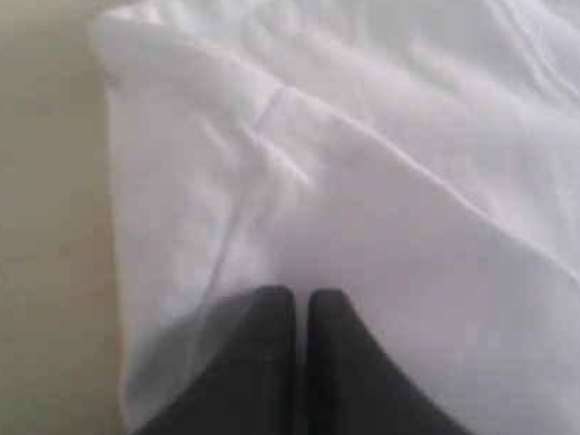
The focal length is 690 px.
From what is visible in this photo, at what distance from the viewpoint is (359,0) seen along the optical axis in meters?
0.156

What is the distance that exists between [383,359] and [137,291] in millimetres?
54

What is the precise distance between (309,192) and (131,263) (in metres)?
0.037

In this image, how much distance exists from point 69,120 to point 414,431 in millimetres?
94

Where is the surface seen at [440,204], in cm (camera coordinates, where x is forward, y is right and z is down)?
(14.5, 3.2, -0.3)

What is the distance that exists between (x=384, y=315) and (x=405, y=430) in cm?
6.6

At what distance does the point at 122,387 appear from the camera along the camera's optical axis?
123 millimetres

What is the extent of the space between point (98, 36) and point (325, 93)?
0.155ft

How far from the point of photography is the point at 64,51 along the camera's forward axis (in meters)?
0.140

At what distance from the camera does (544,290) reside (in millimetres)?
146

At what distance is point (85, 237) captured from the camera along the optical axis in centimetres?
12.9

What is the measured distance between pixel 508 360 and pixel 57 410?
0.280 ft

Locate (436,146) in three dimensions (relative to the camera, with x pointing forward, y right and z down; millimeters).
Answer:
(151, 32, -16)

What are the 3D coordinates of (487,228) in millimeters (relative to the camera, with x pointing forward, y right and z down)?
(146, 42, 2)

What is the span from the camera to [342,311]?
104 millimetres

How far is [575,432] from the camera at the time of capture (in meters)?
0.140

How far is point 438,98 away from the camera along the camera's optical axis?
0.506 feet

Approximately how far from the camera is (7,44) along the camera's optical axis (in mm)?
137
